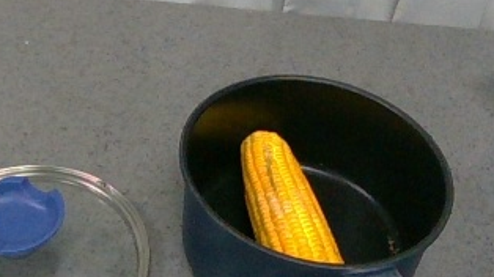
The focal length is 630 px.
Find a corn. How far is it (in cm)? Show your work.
Position in the image: (285, 214)
Edges: (251, 218), (311, 192)
Apparent size = √((311 - 251)² + (218 - 192)²) = 65 px
Actual size ≈ 4.2 cm
Distance from the camera = focal length × actual size / apparent size = 630 × 4.2 / 65 = 40.7 cm
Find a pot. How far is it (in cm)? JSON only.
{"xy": [376, 172], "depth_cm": 45.7}
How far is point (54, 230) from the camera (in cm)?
37.6
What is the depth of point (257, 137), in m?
0.444
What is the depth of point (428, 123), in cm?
57.1
